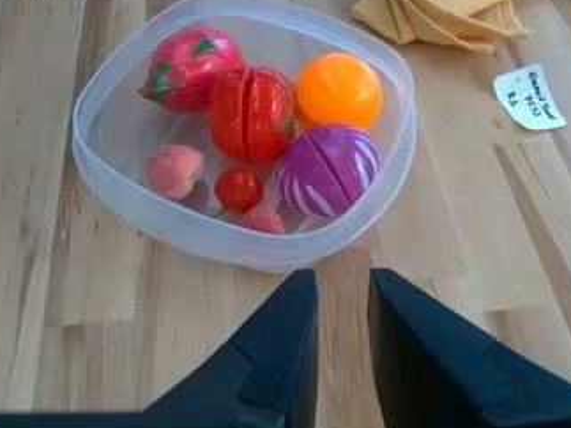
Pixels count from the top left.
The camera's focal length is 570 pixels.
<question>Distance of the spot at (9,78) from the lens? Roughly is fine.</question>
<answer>38 cm</answer>
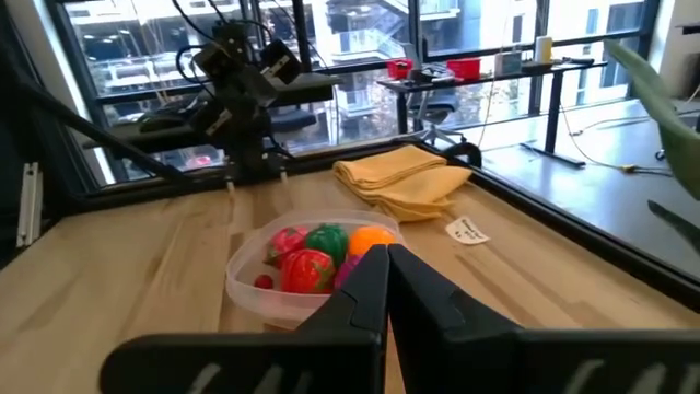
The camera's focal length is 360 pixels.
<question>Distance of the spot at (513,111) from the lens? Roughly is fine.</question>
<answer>426 cm</answer>
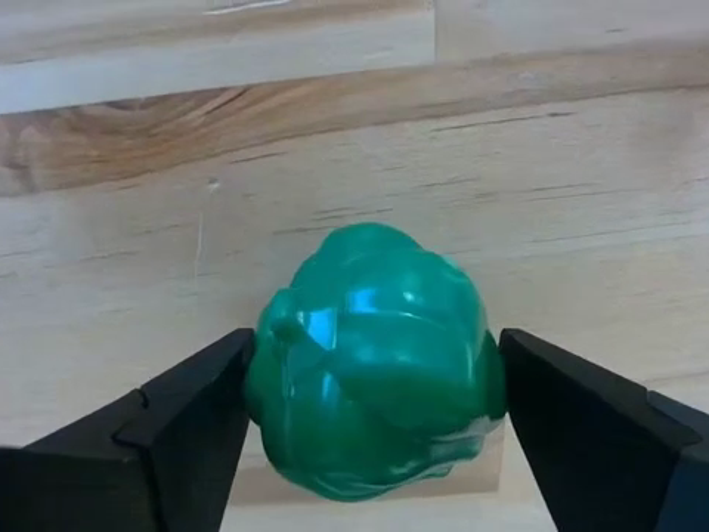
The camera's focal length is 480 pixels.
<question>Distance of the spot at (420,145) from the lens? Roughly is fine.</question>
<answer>10 cm</answer>
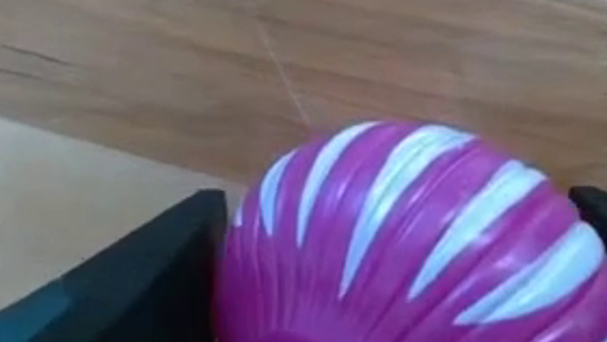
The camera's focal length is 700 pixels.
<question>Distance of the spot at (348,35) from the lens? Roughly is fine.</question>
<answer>11 cm</answer>
